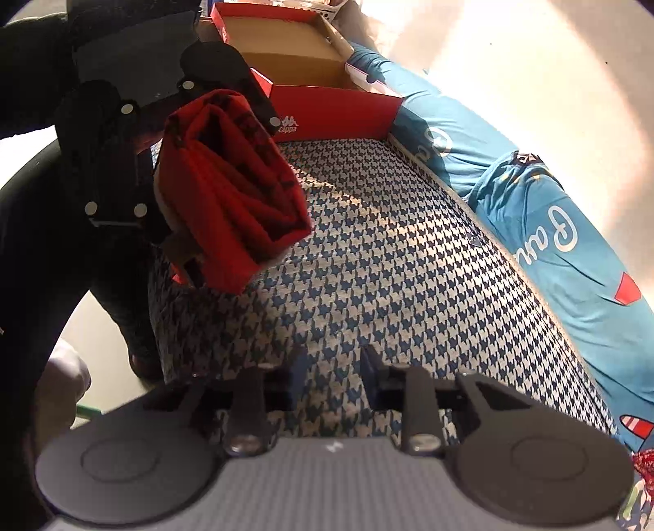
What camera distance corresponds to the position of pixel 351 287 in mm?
384

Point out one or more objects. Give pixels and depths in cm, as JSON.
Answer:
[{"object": "houndstooth bed", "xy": [388, 253], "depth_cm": 44.3}]

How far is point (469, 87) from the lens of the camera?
0.579 metres

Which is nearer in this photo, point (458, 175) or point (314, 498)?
point (314, 498)

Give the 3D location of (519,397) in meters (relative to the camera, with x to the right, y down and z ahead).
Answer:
(0.053, 0.033, 0.071)

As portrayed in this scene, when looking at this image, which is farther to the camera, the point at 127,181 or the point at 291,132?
the point at 291,132

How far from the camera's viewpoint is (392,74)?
0.677 meters

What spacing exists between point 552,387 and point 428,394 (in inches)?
17.44

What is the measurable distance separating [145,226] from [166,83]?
11.6cm

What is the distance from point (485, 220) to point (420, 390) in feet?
1.738

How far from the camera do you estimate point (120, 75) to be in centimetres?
13.9

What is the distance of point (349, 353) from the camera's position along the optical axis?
32.6 cm

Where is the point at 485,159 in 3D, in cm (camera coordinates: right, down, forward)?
(30.7, -24.7, 52.8)

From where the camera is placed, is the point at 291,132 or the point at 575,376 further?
the point at 291,132

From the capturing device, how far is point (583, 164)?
0.422 m

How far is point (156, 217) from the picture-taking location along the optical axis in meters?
0.160

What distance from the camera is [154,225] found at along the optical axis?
160 millimetres

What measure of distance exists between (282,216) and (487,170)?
52.3 centimetres
